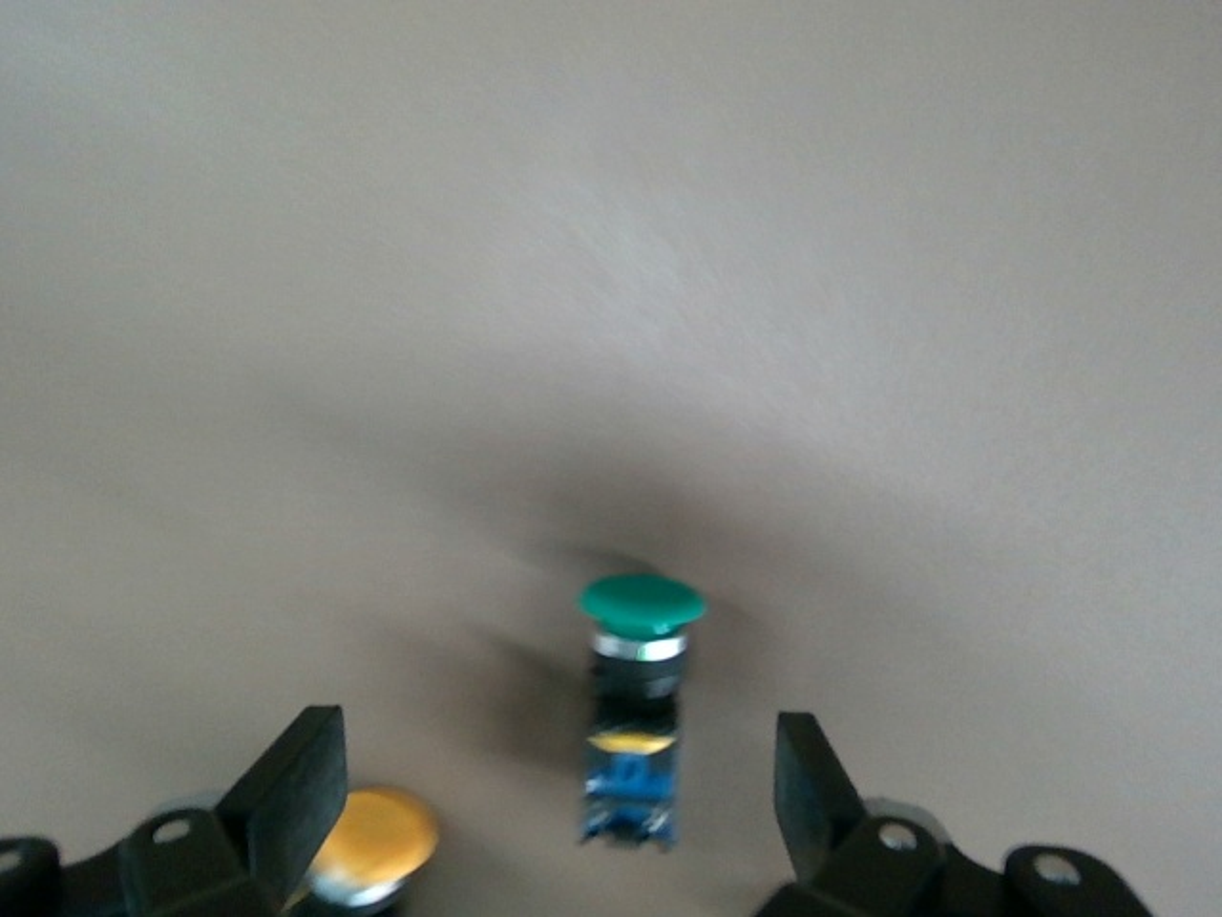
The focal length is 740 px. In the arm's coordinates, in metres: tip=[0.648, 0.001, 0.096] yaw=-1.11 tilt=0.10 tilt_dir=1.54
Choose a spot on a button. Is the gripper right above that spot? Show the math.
Button: at (642, 608)
Where the gripper would land: (597, 637)
Error right in the image ≈ 0.014 m
Error up in the image ≈ 0.010 m
Image right, in the arm's axes = (cos(yaw), sin(yaw)) = (cos(-1.11), sin(-1.11)) = (0.445, -0.896)
Image up, in the arm's axes = (-sin(yaw), cos(yaw)) = (0.896, 0.445)
Move = error right × image right + error up × image up = 0.014 × (0.445, -0.896) + 0.010 × (0.896, 0.445) = (0.015, -0.008) m
Goal = tip + move = (0.648, 0.001) + (0.015, -0.008) = (0.663, -0.007) m
Distance to move = √(0.015² + (-0.008)²) = 0.017 m
Lined up (within 0.02 m)? 0.017 < 0.02, so yes
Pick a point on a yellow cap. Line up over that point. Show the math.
Yellow cap: at (373, 841)
Where the gripper would land: (597, 637)
Error right in the image ≈ -0.077 m
Error up in the image ≈ -0.071 m
Image right, in the arm's axes = (cos(yaw), sin(yaw)) = (cos(-1.11), sin(-1.11)) = (0.445, -0.896)
Image up, in the arm's axes = (-sin(yaw), cos(yaw)) = (0.896, 0.445)
Move = error right × image right + error up × image up = -0.077 × (0.445, -0.896) + (-0.071) × (0.896, 0.445) = (-0.098, 0.037) m
Goal = tip + move = (0.648, 0.001) + (-0.098, 0.037) = (0.550, 0.038) m
Distance to move = √((-0.098)² + 0.037²) = 0.105 m
Lined up already (within 0.02 m)? 0.105 ≥ 0.02, so no
